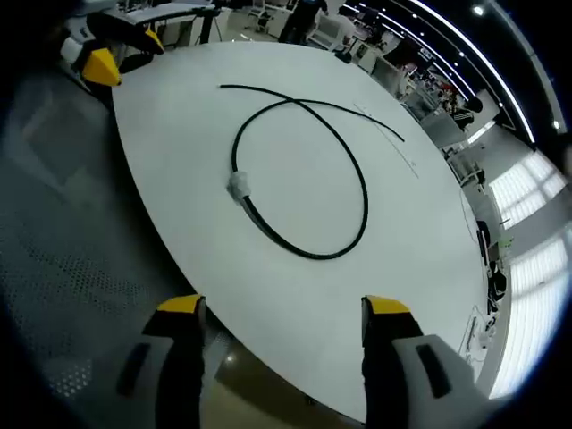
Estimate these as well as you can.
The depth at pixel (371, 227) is twenty-eight centimetres.
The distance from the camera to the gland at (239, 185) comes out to twenty-one centimetres.
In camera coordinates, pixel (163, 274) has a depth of sixteen centimetres.
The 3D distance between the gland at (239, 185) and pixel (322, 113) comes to twenty-eight centimetres.
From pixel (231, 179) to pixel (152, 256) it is thirteen centimetres.
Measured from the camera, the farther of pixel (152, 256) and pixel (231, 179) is pixel (231, 179).
